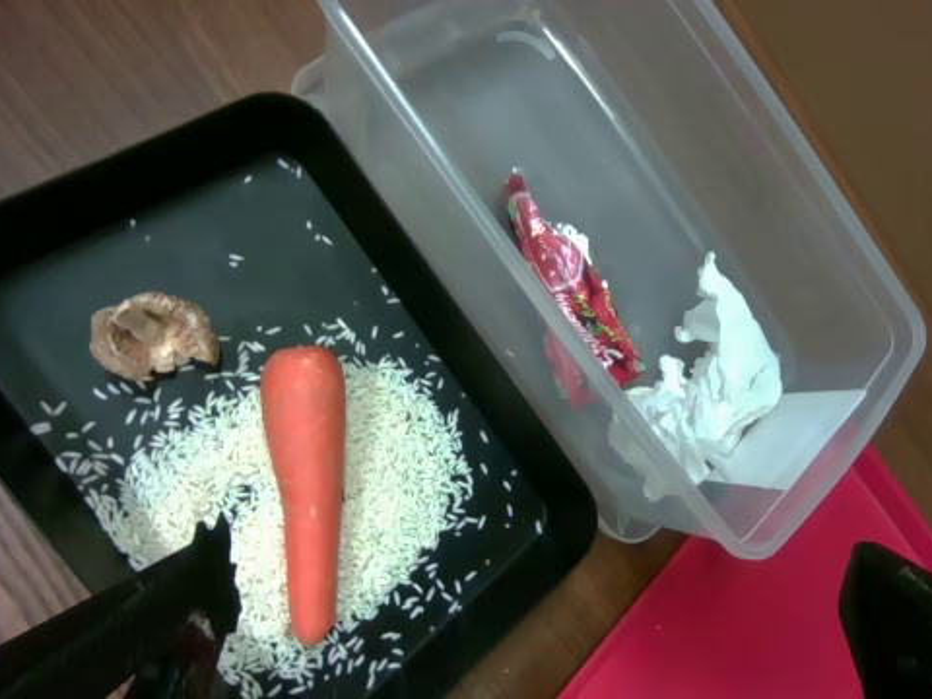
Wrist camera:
**Left or right: where is the carrot at pixel (303, 484) relative to the jaws?**
I'd say left.

**Left or right: where is the crumpled white tissue at pixel (715, 369) relative to the jaws?**
I'd say right.

**Left or right: where is the black tray at pixel (499, 420) relative to the jaws?**
I'd say left.

**Please tell me the depth of the crumpled white tissue at pixel (715, 369) as seen from the camera. In millimetres, please. Roughly is fine.**
Roughly 341 millimetres.

**How far does the TCP still need to travel forward to reach the level of the carrot at pixel (303, 484) (millimetres)? Roughly is fine.**
That'd be 151 millimetres.

**would 100 millimetres of forward travel leave the gripper short of the black tray at pixel (499, 420)**
Yes.

